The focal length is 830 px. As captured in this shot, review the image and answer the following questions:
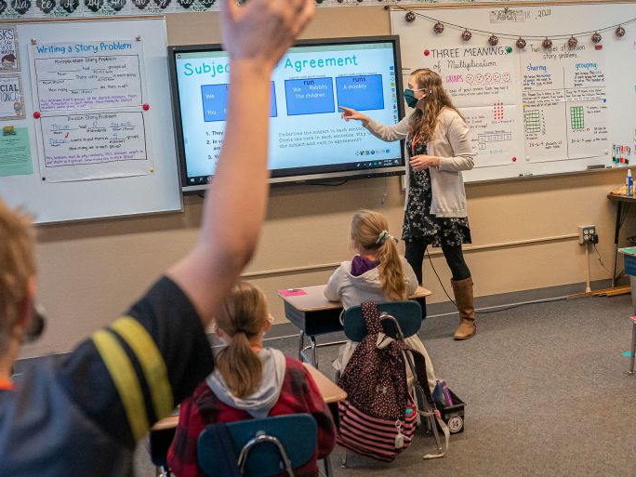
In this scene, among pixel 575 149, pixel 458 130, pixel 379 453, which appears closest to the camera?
pixel 379 453

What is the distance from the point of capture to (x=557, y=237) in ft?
20.4

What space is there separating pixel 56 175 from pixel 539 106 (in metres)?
3.37

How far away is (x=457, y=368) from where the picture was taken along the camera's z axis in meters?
4.77

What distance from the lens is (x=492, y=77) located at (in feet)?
19.3

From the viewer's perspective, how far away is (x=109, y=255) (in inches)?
212

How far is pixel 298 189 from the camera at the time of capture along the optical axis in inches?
221

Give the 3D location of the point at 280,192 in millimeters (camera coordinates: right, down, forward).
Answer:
(-250, -305, 5612)

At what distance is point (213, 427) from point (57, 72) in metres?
3.61

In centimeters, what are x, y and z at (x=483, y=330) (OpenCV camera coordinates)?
(111, 62, 555)

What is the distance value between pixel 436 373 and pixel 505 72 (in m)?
2.36

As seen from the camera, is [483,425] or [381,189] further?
[381,189]

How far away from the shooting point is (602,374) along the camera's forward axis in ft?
14.6

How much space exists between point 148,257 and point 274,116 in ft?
4.00

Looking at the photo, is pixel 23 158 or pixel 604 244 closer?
pixel 23 158

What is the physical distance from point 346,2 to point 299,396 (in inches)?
148

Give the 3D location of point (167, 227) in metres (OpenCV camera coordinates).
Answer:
(-0.97, -0.07, 5.47)

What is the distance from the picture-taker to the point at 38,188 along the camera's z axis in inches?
207

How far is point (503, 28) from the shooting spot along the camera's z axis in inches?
231

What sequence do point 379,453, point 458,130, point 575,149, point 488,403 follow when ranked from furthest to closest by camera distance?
point 575,149 → point 458,130 → point 488,403 → point 379,453

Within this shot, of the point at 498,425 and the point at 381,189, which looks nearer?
the point at 498,425

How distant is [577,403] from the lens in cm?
406

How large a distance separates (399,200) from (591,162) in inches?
61.7
